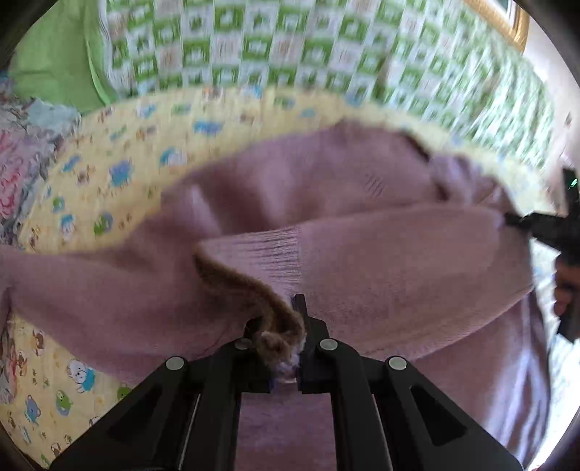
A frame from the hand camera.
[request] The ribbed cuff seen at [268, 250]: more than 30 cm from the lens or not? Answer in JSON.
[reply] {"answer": false}
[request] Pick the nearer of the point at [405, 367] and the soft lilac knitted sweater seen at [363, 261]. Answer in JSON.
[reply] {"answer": "point at [405, 367]"}
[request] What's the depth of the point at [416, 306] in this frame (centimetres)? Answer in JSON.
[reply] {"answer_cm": 13.3}
